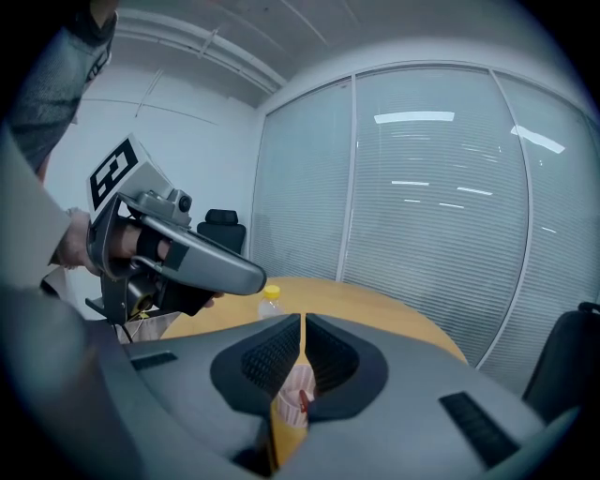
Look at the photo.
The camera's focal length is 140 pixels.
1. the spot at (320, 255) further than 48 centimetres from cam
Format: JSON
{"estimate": true}
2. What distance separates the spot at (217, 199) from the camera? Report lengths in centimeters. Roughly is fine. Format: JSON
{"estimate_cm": 139}
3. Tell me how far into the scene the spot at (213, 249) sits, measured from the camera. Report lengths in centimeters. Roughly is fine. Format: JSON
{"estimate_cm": 9}
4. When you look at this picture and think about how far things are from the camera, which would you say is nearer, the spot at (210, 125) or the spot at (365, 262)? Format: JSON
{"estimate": "spot at (365, 262)"}
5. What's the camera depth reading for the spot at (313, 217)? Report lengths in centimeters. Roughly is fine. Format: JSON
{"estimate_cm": 104}
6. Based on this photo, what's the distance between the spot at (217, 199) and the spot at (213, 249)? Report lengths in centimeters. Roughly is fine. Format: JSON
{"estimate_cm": 162}
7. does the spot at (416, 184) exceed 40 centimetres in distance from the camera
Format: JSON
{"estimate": true}
